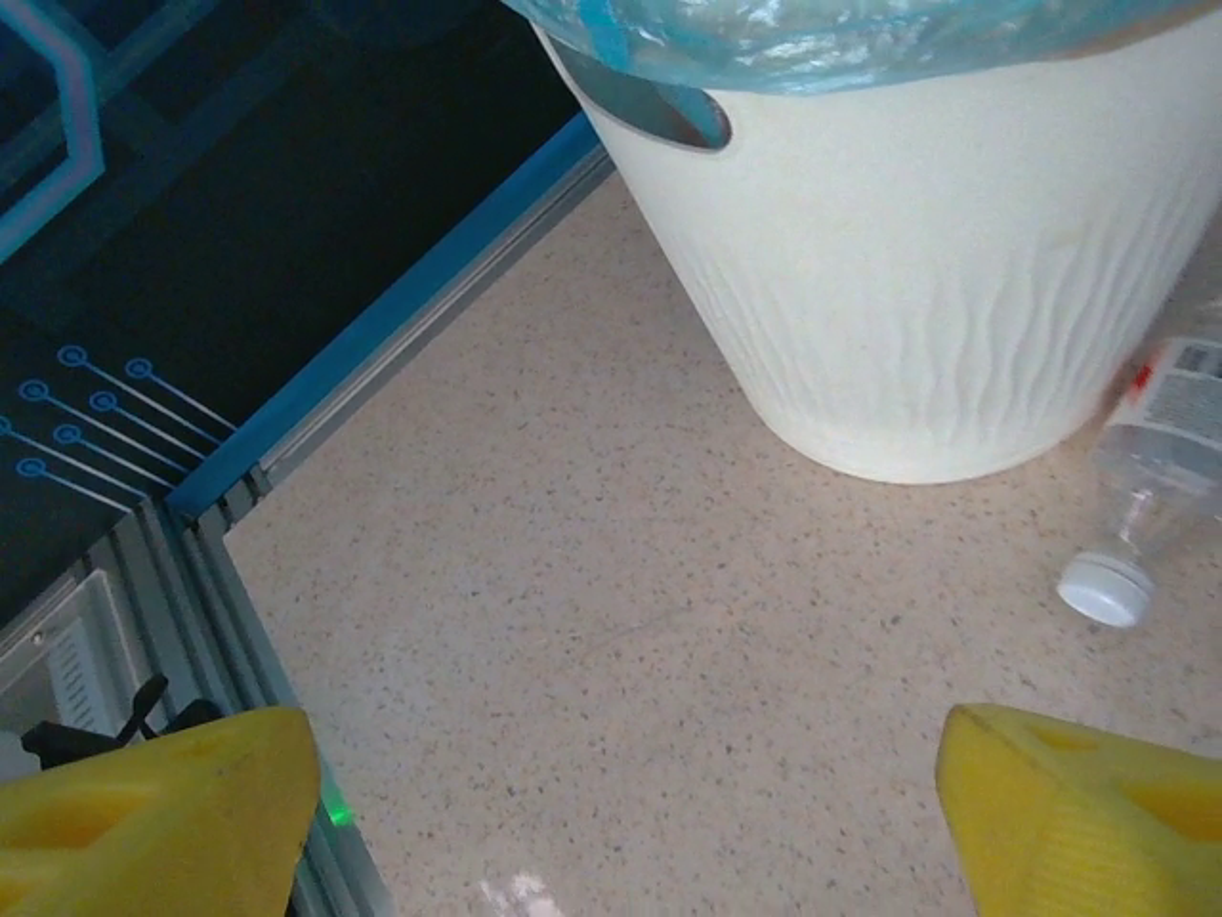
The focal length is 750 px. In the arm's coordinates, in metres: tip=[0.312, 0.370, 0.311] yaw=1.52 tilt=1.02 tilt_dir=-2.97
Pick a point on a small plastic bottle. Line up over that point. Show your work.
Small plastic bottle: pixel (1159, 444)
Going straight down, the gripper lands at: (850, 853)
Gap right in the picture ≈ 0.155 m
Gap up in the picture ≈ 0.145 m
Picture right, in the arm's axes = (cos(yaw), sin(yaw)) = (cos(1.52), sin(1.52)) = (0.051, 0.999)
Picture up, in the arm's axes = (-sin(yaw), cos(yaw)) = (-0.999, 0.051)
Move = gap right × picture right + gap up × picture up = 0.155 × (0.051, 0.999) + 0.145 × (-0.999, 0.051) = (-0.137, 0.162) m
Goal = tip + move = (0.312, 0.370) + (-0.137, 0.162) = (0.175, 0.532) m
Length of the move = √((-0.137)² + 0.162²) = 0.212 m
Lined up already (within 0.02 m)? 0.212 ≥ 0.02, so no
